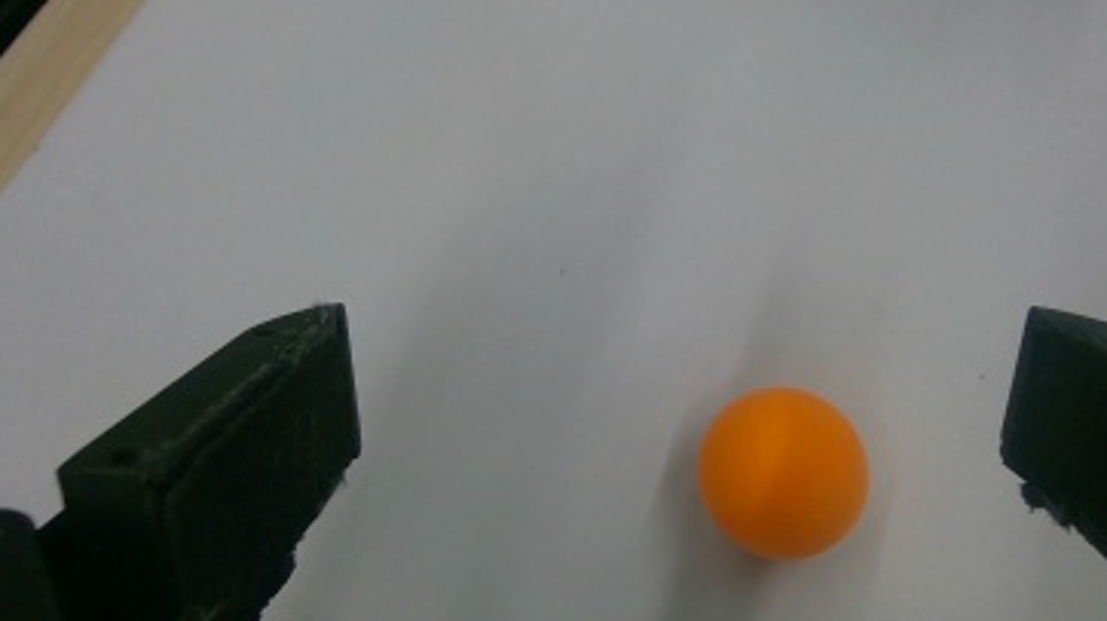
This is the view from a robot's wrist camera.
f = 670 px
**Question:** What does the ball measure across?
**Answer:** Looks like 39 millimeters.

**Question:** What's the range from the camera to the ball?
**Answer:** About 148 millimeters from the camera.

